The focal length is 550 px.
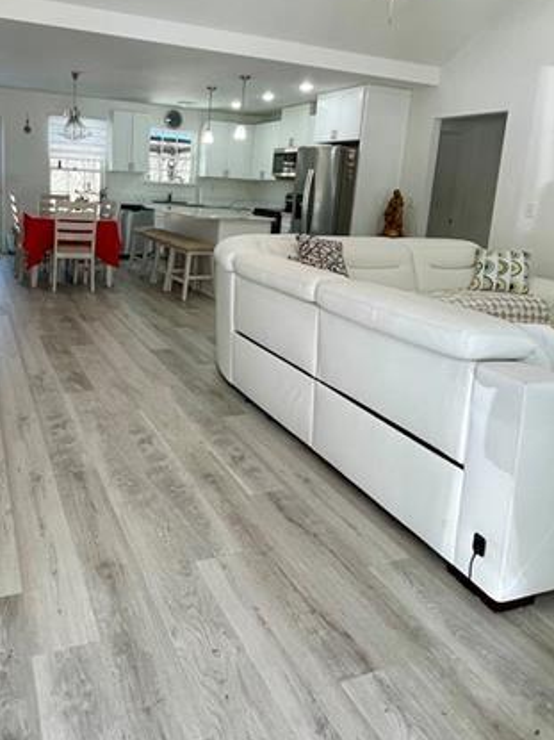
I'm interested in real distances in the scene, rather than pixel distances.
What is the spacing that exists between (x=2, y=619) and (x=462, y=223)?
229 inches

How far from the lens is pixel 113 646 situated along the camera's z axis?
1531 millimetres

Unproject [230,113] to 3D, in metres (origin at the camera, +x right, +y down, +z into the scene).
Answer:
(-0.76, -4.16, 8.30)

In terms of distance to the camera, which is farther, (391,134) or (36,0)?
(391,134)

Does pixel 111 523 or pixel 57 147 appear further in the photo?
pixel 57 147

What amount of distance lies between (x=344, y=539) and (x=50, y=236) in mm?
4378

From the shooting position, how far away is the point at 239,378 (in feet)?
10.3

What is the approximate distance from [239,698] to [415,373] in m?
1.07

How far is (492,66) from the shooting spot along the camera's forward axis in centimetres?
534

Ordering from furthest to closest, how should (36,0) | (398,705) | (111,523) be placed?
(36,0)
(111,523)
(398,705)

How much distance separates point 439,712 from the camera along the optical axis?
1543 millimetres

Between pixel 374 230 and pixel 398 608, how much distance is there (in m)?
5.33

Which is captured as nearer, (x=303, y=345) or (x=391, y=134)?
(x=303, y=345)

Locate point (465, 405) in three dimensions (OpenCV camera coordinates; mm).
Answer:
(542, 83, 1801)

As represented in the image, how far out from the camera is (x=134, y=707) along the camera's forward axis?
139cm

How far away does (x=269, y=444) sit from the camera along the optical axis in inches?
107

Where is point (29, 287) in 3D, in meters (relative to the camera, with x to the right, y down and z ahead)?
(-2.56, -0.85, 5.24)

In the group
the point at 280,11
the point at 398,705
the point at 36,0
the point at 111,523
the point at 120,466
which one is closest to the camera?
the point at 398,705

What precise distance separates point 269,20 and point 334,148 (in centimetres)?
197

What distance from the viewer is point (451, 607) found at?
6.20ft

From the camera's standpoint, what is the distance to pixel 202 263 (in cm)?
617

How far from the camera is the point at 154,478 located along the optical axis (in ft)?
7.56

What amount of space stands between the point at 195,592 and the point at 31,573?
511mm
